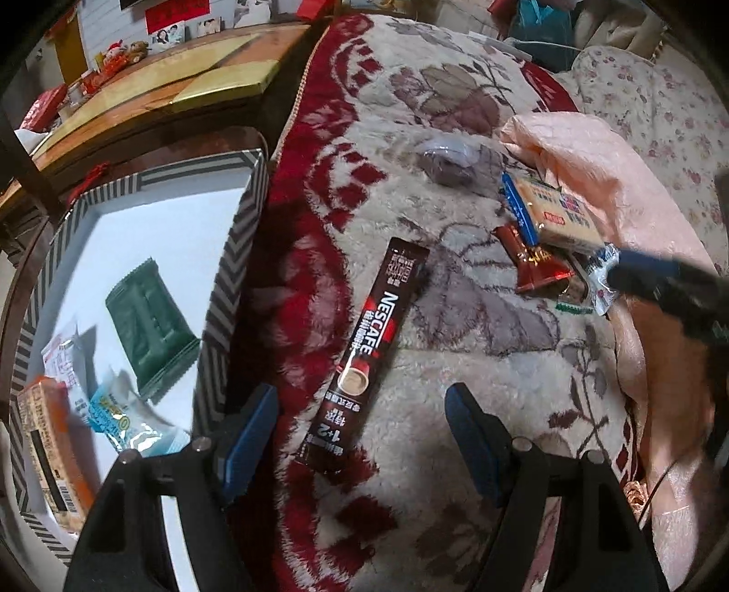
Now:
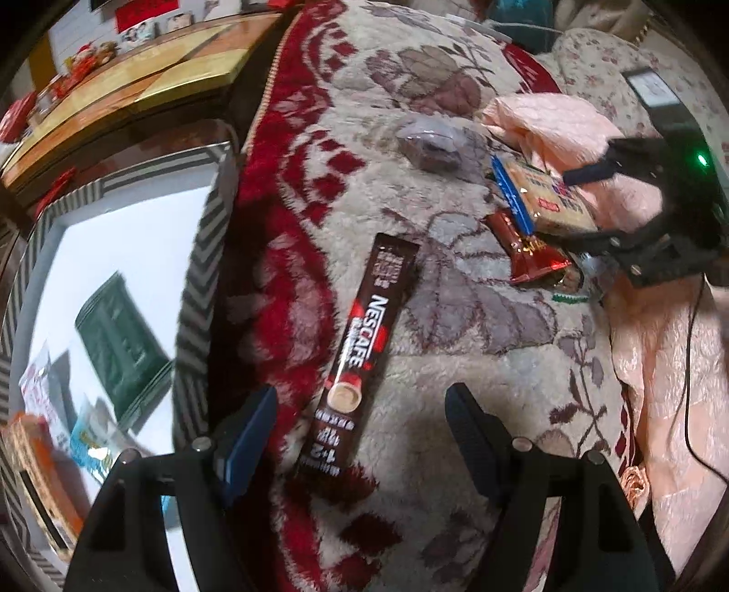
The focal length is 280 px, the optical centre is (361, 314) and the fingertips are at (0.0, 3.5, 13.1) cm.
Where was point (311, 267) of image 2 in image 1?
[331, 266]
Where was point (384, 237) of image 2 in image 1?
[398, 241]
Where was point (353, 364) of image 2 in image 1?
[363, 352]
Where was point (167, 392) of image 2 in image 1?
[191, 366]
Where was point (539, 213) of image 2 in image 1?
[543, 225]
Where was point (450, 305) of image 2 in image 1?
[456, 306]
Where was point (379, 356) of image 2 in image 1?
[387, 348]
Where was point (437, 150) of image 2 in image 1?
[452, 165]
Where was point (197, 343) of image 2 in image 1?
[225, 322]
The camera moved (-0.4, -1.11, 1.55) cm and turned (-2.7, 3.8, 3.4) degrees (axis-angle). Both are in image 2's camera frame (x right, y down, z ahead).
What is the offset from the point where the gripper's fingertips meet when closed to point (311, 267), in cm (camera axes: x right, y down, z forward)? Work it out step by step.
Match in image 1: (331, 266)
Lens distortion: small
With the camera's turn undone = (331, 266) rotated by (2.7, -3.8, -3.4) degrees = (308, 254)
Shift in y = 254 − 267 = -13 px
Pixels from centre = 254 − 314 = -60 px
Depth = (focal length × move down − pixels from centre × move ahead) / shift = (280 × (-1.11) − (-60) × 1.55) / (-13) = (-310.8 − (-93)) / (-13) = -217.8 / (-13) = 16.8 cm
Right of the camera = (x − centre x) × depth / focal length = (311 − 361) × 16.8 / 280 = -3.0 cm
Down from the camera = (y − centre y) × depth / focal length = (267 − 314) × 16.8 / 280 = -2.8 cm
From the fingertips = (right, down, depth) − fingertips = (-3.0, -2.8, 16.8) − (0.0, 3.5, 13.1) = (-3.0, -6.3, 3.7) cm
Between the fingers? no
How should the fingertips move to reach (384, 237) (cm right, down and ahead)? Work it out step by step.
Match in image 1: (398, 241)
Lens distortion: small
With the camera's turn undone = (398, 241) rotated by (2.7, -3.8, -3.4) degrees = (375, 226)
Shift in y = 226 − 237 = -11 px
Pixels from centre = 226 − 314 = -88 px
Depth = (focal length × move down − pixels from centre × move ahead) / shift = (280 × (-1.11) − (-88) × 1.55) / (-11) = (-310.8 − (-136.4)) / (-11) = -174.4 / (-11) = 15.9 cm
Right of the camera ≈ 1.4 cm
Down from the camera ≈ -4.5 cm
From the fingertips = (right, down, depth) − fingertips = (1.4, -4.5, 15.9) − (0.0, 3.5, 13.1) = (1.4, -8.0, 2.8) cm
Between the fingers? no
